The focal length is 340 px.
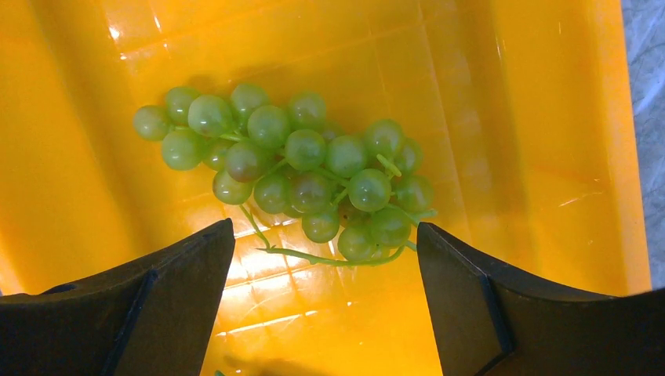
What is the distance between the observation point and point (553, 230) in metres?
0.160

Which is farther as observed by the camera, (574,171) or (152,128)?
(152,128)

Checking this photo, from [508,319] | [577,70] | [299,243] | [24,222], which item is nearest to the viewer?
[508,319]

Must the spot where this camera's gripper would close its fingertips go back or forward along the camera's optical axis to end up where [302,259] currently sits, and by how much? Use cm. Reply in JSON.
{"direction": "forward", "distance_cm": 4.4}

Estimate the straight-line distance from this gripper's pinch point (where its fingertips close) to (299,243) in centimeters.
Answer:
4.7

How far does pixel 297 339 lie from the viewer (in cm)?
20.3

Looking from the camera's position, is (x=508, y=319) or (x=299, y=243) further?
(x=299, y=243)

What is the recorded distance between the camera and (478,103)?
0.173 metres

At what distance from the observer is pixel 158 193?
187 millimetres

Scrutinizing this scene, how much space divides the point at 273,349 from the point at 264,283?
4.4 cm

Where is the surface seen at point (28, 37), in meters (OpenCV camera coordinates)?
(-0.149, -0.072, 0.163)

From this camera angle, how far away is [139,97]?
0.177 m

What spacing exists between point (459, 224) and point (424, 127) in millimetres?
57

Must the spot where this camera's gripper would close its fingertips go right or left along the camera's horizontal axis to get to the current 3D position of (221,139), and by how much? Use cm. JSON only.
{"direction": "left", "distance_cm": 4.9}

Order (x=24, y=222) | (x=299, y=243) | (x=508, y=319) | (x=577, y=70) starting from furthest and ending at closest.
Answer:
1. (x=299, y=243)
2. (x=24, y=222)
3. (x=577, y=70)
4. (x=508, y=319)

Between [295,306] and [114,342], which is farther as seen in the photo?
[295,306]

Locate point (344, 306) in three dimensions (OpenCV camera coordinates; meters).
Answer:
(0.003, 0.070, 0.199)

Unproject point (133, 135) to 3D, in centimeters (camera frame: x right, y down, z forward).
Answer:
(-11.0, -2.7, 18.1)

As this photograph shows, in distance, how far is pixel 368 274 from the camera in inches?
7.66

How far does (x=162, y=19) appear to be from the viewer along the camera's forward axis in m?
0.169

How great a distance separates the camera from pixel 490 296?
77 mm

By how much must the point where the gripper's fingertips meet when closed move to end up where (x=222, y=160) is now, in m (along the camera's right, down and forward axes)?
(-0.050, -0.031, 0.012)

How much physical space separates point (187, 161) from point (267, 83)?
5.6cm

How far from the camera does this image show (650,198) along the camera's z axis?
183 millimetres

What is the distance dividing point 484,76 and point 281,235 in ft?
0.444

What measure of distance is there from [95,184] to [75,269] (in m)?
0.045
